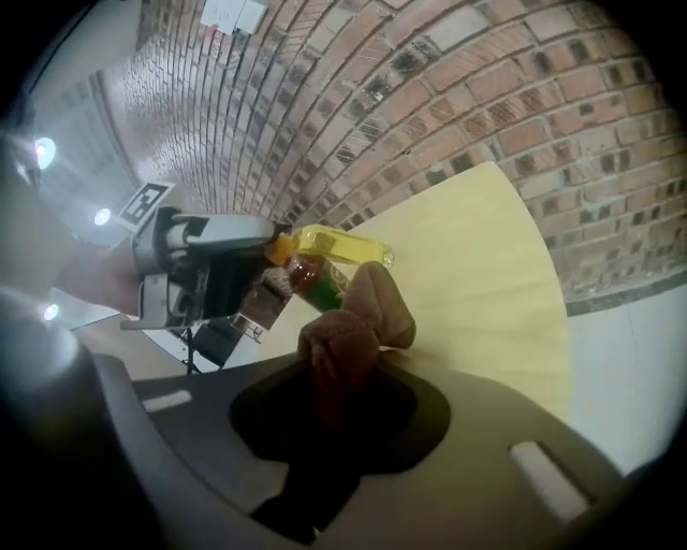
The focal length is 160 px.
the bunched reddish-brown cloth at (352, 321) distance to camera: 9.2 centimeters
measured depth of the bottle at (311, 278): 16.2 centimeters
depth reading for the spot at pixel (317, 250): 19.0 centimeters
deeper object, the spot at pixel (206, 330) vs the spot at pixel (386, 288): the spot at pixel (206, 330)
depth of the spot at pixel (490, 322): 10.3 centimeters
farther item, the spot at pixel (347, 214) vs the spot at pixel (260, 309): the spot at pixel (260, 309)
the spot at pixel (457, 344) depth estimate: 11.3 centimeters
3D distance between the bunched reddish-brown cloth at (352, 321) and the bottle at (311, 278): 8.2 centimeters
